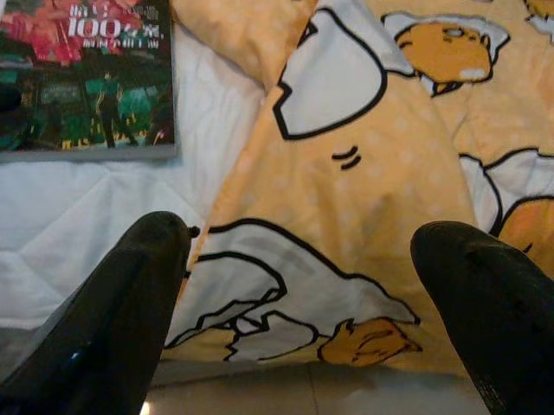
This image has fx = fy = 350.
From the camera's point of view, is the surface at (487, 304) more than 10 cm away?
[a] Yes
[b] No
[b]
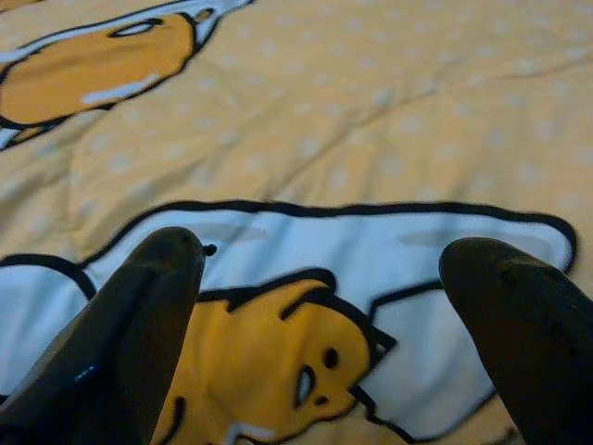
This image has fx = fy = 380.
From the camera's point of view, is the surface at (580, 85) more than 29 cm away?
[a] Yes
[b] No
[b]
